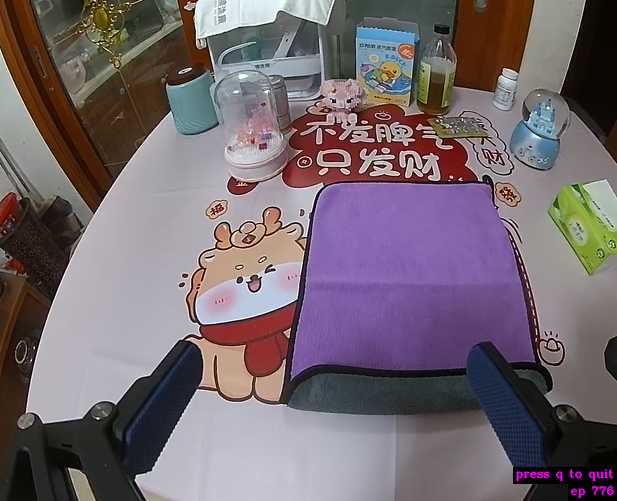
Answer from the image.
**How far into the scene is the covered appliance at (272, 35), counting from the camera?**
I'd estimate 543 millimetres.

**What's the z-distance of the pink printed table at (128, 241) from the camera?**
The camera is 467 millimetres from the pink printed table at (128, 241).

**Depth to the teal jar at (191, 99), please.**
563 millimetres from the camera.

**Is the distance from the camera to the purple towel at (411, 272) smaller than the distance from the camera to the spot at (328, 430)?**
no

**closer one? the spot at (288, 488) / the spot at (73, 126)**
Closer: the spot at (288, 488)

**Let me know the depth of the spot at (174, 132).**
I'd estimate 654 millimetres.

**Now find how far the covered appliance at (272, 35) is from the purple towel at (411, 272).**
Straight line: 541 millimetres.

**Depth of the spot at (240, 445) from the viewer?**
Close to 281 millimetres.

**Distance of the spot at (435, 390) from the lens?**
I'd estimate 275 millimetres.

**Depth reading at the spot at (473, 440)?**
About 252 millimetres from the camera.

